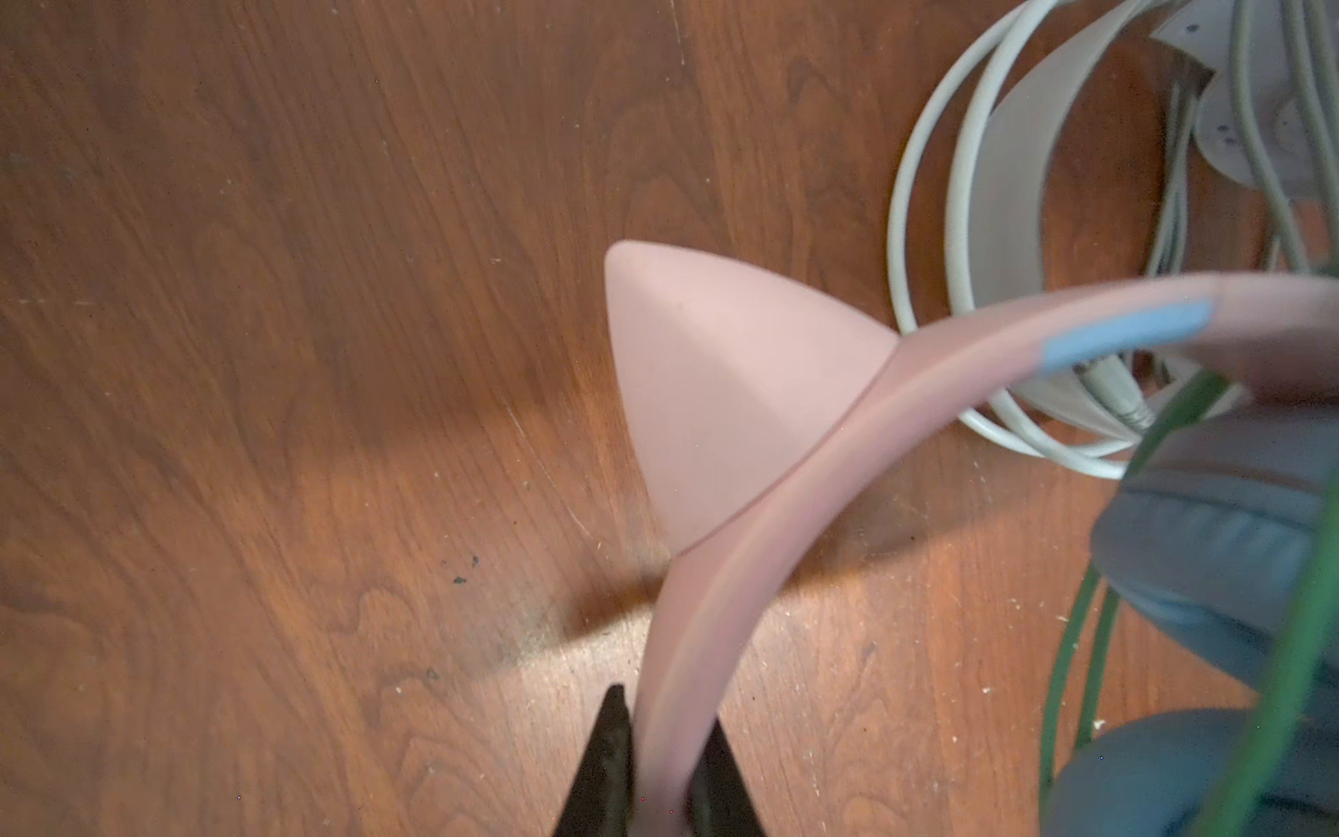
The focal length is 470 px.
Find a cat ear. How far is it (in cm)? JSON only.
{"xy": [746, 361], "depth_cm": 6.7}
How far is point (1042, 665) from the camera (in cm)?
24.5
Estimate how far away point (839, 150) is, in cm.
17.8
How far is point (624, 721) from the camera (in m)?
0.08
